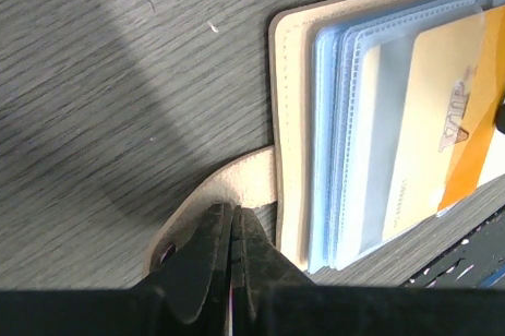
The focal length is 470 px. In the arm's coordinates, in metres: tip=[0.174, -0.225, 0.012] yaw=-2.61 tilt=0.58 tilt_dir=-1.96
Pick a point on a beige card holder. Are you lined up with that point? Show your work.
Beige card holder: at (266, 177)
Where the gripper would land: (223, 210)
Gap right in the picture ≈ 0.014 m
Gap up in the picture ≈ 0.009 m
Picture right, in the arm's axes = (cos(yaw), sin(yaw)) = (cos(-2.61), sin(-2.61)) = (-0.862, -0.507)
Picture up, in the arm's axes = (-sin(yaw), cos(yaw)) = (0.507, -0.862)
Move = gap right * picture right + gap up * picture up = 0.014 * (-0.862, -0.507) + 0.009 * (0.507, -0.862) = (-0.008, -0.015) m
New position = tip + move = (0.174, -0.225) + (-0.008, -0.015) = (0.166, -0.240) m
Length of the move = sqrt((-0.008)^2 + (-0.015)^2) = 0.017 m
Lined up (within 0.02 m)? 0.017 < 0.02, so yes
